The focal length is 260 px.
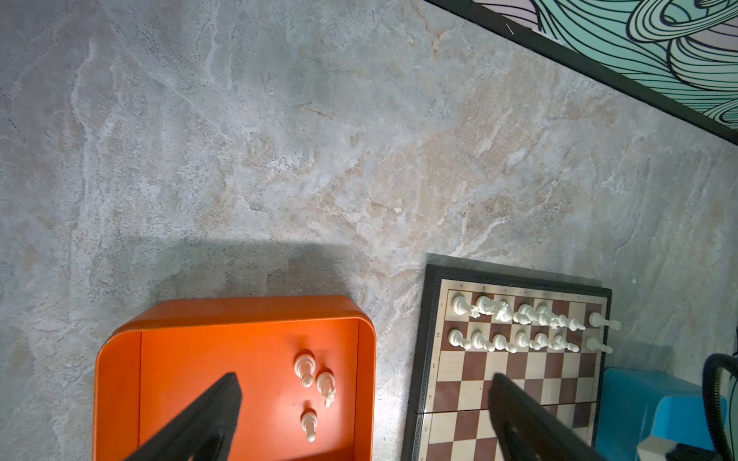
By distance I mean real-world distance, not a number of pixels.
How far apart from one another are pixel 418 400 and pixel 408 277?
121 millimetres

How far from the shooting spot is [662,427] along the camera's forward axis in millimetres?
424

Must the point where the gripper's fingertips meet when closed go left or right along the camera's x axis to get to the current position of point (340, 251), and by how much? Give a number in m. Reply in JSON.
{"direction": "left", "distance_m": 0.022}

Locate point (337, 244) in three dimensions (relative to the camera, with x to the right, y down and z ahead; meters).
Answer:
(-0.026, 0.007, 0.260)

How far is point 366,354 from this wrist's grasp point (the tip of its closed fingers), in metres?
0.149

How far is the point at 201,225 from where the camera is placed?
22.4 centimetres

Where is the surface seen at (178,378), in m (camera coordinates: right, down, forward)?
(-0.157, 0.112, 0.220)

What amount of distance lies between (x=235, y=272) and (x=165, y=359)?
0.277 ft

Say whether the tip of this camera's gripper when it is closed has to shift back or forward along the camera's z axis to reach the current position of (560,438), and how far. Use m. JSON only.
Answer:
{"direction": "back", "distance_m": 0.030}

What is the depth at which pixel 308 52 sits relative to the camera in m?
0.245

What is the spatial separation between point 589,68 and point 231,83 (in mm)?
469

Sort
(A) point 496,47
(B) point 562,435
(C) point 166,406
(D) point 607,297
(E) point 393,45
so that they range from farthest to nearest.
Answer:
(D) point 607,297 → (A) point 496,47 → (E) point 393,45 → (C) point 166,406 → (B) point 562,435

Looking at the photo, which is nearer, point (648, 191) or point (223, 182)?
point (223, 182)

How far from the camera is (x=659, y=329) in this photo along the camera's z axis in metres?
0.420

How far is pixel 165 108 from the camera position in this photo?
0.214 metres

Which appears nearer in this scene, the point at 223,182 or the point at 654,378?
the point at 223,182

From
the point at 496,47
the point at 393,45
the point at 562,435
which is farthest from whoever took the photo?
the point at 496,47

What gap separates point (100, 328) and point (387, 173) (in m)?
0.276

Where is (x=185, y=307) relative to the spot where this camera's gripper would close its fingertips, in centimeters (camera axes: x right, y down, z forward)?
(-13.6, 0.0, 10.5)

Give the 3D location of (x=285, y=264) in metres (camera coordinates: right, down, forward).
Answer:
(-0.074, 0.024, 0.246)

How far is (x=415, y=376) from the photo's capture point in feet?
0.929

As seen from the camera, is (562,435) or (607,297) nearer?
(562,435)

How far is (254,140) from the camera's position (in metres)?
0.234

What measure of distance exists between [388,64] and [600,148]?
32.7cm

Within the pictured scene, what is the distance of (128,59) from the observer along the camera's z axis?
205mm

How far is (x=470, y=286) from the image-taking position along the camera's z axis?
289 millimetres

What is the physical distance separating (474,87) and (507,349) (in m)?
0.279
